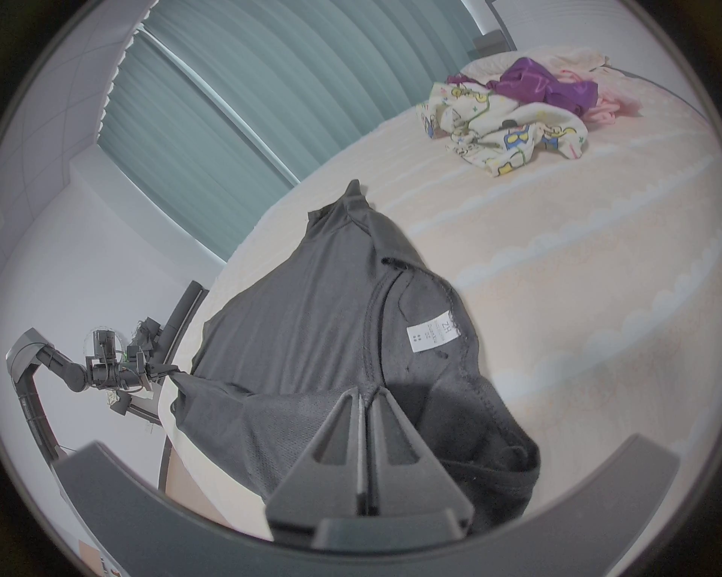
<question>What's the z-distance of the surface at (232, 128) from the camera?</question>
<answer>The surface at (232, 128) sits about 112.6 centimetres away.</answer>
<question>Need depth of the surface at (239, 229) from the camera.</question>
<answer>About 194.0 centimetres from the camera.</answer>
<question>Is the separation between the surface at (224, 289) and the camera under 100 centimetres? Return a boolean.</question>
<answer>true</answer>
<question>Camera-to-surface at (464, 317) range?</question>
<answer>Approximately 11.1 centimetres.</answer>
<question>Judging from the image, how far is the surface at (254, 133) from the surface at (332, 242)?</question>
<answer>171.1 centimetres or so.</answer>
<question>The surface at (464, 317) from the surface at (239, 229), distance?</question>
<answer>About 242.3 centimetres.</answer>
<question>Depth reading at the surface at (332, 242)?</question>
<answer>I'd estimate 27.3 centimetres.</answer>
